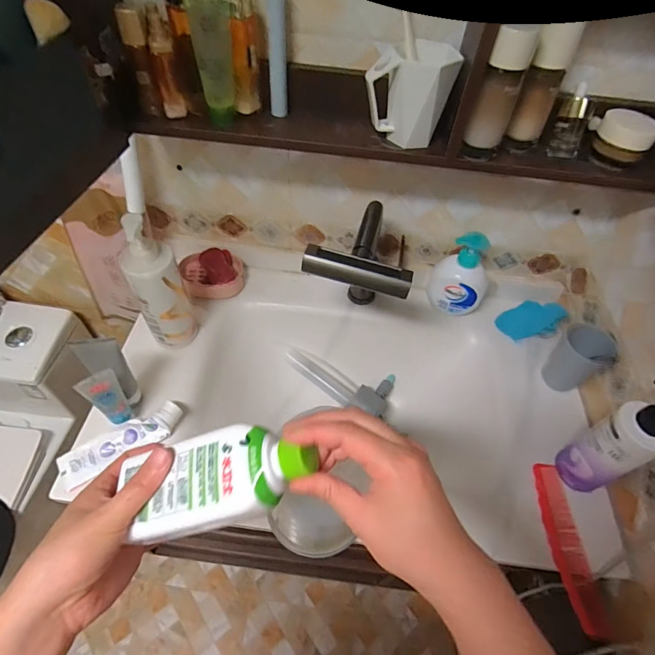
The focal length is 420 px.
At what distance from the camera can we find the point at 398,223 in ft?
2.445

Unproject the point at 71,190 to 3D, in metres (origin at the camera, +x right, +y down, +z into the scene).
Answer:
(-0.296, -0.158, 0.478)

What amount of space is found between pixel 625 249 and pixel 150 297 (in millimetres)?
734

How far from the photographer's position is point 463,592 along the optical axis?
24.7cm

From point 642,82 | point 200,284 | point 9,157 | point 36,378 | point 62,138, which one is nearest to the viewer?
point 9,157

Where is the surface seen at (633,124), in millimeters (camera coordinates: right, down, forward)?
(382, -254, 518)

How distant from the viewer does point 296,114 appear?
0.590 meters

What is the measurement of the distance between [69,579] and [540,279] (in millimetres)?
845

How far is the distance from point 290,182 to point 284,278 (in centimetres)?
20.5

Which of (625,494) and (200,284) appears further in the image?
(200,284)

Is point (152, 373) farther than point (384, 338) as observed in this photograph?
No

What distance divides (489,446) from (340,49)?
635 millimetres

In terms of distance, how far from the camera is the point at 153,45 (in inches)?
19.56

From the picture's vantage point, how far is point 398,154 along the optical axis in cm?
55.2

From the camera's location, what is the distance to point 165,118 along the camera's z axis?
1.849 ft

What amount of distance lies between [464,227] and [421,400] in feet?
1.090

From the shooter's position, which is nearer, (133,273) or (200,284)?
(133,273)

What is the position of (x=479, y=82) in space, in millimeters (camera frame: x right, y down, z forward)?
(172, -278, 470)

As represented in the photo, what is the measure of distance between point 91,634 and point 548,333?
1414mm

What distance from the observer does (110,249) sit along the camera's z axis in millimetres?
788

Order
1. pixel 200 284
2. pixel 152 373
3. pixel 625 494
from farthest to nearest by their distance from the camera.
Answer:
1. pixel 200 284
2. pixel 152 373
3. pixel 625 494

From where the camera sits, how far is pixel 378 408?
0.779 meters

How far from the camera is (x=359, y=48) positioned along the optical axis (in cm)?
54.0
